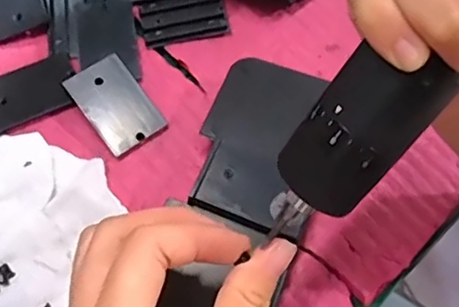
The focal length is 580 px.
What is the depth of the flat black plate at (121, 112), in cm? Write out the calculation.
Opposite edges: (87, 67), (143, 142)
True size ≈ 5.5 cm
Size in the image = √((143 - 87)² + (142 - 67)²) = 94 px
Distance from the camera = focal length · true size / size in the image = 580 · 5.5 / 94 = 33.9 cm
